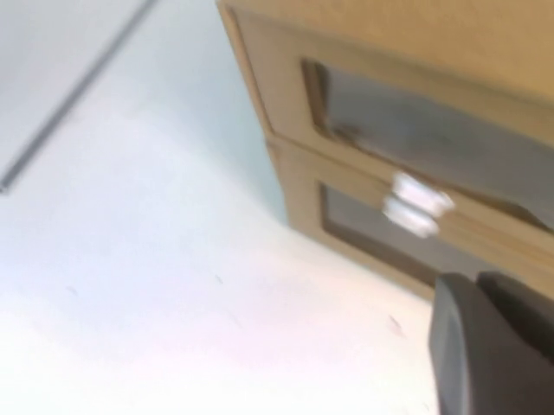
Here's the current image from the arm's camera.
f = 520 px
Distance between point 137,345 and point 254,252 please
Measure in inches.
6.1
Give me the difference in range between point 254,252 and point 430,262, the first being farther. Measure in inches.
4.9
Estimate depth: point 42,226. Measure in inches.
25.8
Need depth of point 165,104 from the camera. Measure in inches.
28.6
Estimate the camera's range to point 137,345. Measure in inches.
21.2
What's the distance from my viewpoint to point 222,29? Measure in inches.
31.2
